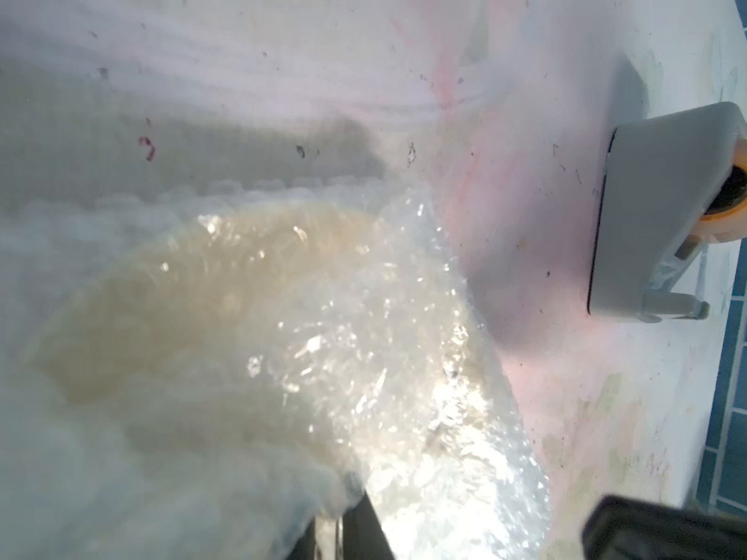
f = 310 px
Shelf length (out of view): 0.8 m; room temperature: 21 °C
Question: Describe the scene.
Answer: A bundle of clear bubble wrap with something pale and tan inside lies on a white surface marked with pink stains and small dark specks. A grey tape dispenser holding an orange roll stands nearby. Dark parts, probably of the gripper, show at the bottom edge, and a blue tiled area is visible at the right.

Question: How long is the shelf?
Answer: 0.8 m

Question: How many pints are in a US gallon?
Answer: There are 8 US pints in a US gallon.

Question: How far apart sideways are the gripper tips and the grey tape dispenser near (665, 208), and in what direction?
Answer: From here, 0.185m right.

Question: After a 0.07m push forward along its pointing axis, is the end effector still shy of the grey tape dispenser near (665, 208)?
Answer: yes

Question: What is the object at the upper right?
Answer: It is a grey tape dispenser with an orange roll of tape.

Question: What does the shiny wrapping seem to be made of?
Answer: It seems to be made of clear plastic bubble wrap.

